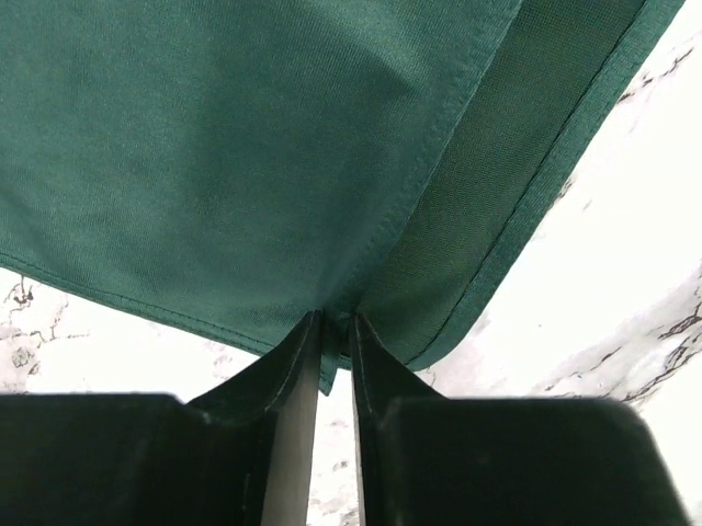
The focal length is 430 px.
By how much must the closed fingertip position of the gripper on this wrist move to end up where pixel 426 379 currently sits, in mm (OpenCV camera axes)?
(35, 26, 23)

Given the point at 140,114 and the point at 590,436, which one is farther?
the point at 140,114

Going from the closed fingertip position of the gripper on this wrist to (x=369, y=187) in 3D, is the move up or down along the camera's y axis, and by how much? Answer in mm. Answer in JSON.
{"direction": "up", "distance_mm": 43}

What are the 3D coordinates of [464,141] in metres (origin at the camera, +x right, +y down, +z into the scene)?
(0.031, -0.035, 0.119)

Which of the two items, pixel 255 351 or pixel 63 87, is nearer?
pixel 63 87

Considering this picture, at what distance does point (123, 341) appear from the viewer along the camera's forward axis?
0.175 m

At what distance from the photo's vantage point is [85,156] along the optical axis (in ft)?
0.435

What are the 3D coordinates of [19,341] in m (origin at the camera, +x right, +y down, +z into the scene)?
(-0.142, 0.031, 0.180)

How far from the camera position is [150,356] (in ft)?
0.584

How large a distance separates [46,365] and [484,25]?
213mm

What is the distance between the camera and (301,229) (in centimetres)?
13.9

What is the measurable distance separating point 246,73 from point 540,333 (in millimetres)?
130

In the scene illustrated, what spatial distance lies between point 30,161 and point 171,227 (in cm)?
4.7

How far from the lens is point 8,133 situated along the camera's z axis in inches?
5.13

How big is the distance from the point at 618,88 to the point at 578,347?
0.297ft

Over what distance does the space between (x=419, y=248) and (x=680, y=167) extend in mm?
77

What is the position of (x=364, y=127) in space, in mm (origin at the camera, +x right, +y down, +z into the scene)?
(3, -40, 121)

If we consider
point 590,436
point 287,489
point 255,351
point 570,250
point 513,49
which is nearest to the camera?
point 590,436

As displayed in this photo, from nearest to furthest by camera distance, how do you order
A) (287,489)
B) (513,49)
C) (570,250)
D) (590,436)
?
(590,436)
(287,489)
(513,49)
(570,250)

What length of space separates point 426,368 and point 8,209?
157 millimetres

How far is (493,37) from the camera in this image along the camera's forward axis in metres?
0.105

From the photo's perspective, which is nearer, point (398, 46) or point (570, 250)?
point (398, 46)

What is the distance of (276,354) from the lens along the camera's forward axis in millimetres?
102

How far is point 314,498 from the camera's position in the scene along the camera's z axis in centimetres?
22.3

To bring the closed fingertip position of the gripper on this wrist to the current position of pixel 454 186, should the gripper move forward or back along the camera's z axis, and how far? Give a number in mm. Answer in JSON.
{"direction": "back", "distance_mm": 23}

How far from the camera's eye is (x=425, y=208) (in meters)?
0.130

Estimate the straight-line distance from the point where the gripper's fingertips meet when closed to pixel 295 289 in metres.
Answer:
0.018
